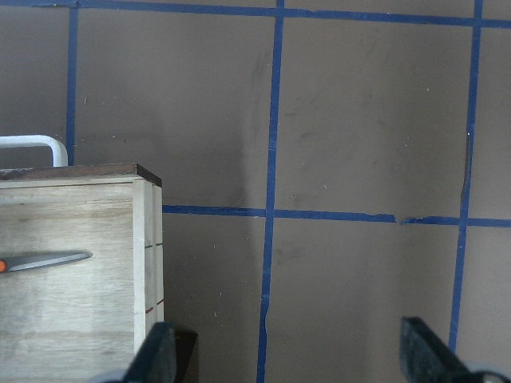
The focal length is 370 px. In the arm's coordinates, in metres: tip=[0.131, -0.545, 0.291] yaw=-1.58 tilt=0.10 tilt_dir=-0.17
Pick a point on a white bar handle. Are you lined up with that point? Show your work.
White bar handle: pixel (8, 141)
Going straight down, the gripper lands at: (265, 239)
Gap right in the image ≈ -0.224 m
Gap up in the image ≈ 0.107 m
Image right, in the arm's axes = (cos(yaw), sin(yaw)) = (cos(-1.58), sin(-1.58)) = (-0.009, -1.000)
Image up, in the arm's axes = (-sin(yaw), cos(yaw)) = (1.000, -0.009)
Move = gap right × image right + gap up × image up = -0.224 × (-0.009, -1.000) + 0.107 × (1.000, -0.009) = (0.109, 0.223) m
Target = tip + move = (0.131, -0.545) + (0.109, 0.223) = (0.240, -0.322) m
Length of the move = √(0.109² + 0.223²) = 0.248 m
Lined up (within 0.02 m)? 0.248 ≥ 0.02, so no
